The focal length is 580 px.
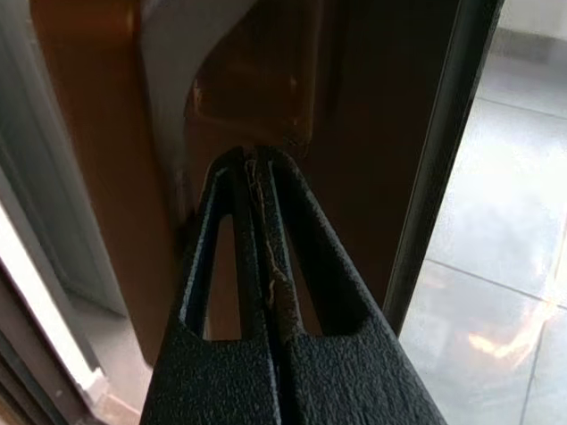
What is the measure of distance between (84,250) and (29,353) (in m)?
0.213

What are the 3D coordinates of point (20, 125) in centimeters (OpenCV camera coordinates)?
(-37.1, -12.2, 76.2)

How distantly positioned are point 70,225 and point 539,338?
2.900 ft

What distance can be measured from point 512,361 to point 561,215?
1.195 ft

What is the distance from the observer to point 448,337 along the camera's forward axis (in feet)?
3.797

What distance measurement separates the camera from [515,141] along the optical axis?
1.429 meters

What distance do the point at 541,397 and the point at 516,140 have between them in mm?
609

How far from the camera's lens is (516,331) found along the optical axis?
3.805 ft

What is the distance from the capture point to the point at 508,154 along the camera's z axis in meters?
1.407

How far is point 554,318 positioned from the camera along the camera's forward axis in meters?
1.175

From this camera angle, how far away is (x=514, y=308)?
118.7 centimetres

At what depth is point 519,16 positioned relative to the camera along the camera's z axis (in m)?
1.427

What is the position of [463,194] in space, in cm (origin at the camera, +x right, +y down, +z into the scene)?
(39.6, -4.1, 134.8)

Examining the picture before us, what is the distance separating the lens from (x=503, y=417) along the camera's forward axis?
1.068 metres

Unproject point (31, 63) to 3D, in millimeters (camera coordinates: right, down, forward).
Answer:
(-302, -178, 646)

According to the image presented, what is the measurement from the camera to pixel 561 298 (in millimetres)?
1197
